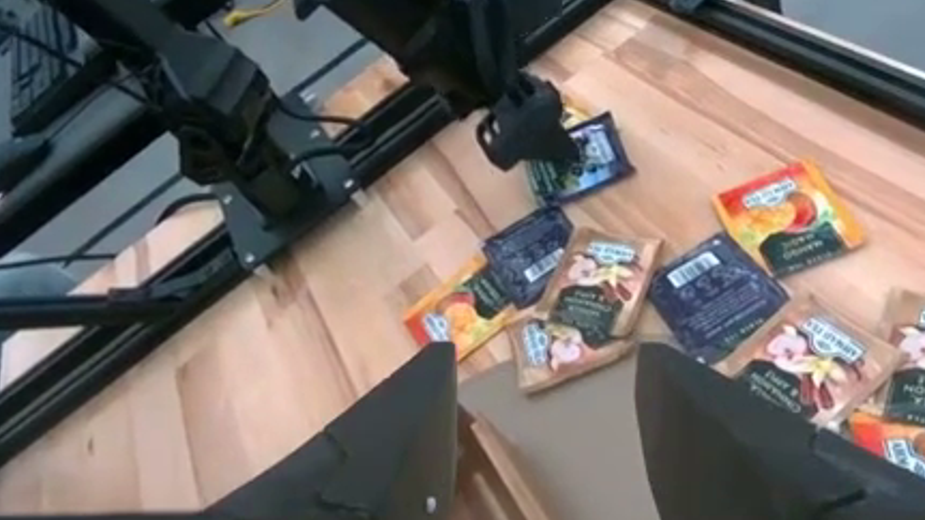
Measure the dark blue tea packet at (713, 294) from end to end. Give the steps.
True size ≈ 6.4 cm
Opposite edges: (672, 329), (754, 260)
Size in the image = √((754 − 672)² + (329 − 260)²) = 107 px
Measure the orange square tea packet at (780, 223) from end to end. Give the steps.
True size ≈ 6.4 cm
Opposite edges: (738, 240), (839, 200)
Size in the image = √((839 − 738)² + (240 − 200)²) = 109 px
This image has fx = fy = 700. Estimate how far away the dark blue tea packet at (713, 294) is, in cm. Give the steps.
Distance = focal length × true size / size in the image = 700 × 6.4 / 107 = 41.9 cm
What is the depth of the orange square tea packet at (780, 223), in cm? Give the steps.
Distance = focal length × true size / size in the image = 700 × 6.4 / 109 = 41.1 cm
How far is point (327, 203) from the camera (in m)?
0.608
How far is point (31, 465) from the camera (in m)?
0.598
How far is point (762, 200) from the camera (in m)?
0.437
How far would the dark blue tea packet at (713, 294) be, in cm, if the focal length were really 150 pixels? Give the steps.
Distance = focal length × true size / size in the image = 150 × 6.4 / 107 = 9.0 cm
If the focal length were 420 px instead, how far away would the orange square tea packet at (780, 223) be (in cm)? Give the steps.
Distance = focal length × true size / size in the image = 420 × 6.4 / 109 = 24.7 cm
